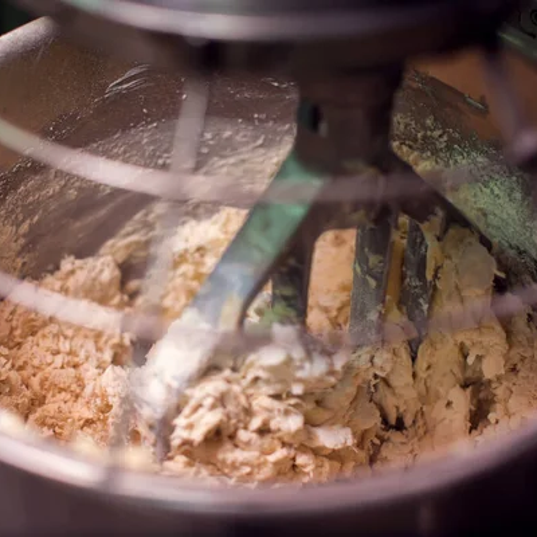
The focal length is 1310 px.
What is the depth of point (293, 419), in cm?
67.8
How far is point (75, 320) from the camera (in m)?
0.731
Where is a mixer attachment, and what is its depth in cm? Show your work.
Pixel: (294, 236)
Edge pixels: (157, 451), (399, 67)
Size in the image = √((399 - 157)² + (451 - 67)²) = 454 px
True size ≈ 20.6 cm
Distance from the camera = focal length × true size / size in the image = 1310 × 20.6 / 454 = 59.4 cm
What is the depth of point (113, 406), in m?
0.722
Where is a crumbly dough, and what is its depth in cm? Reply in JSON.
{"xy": [278, 379], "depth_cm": 68.0}
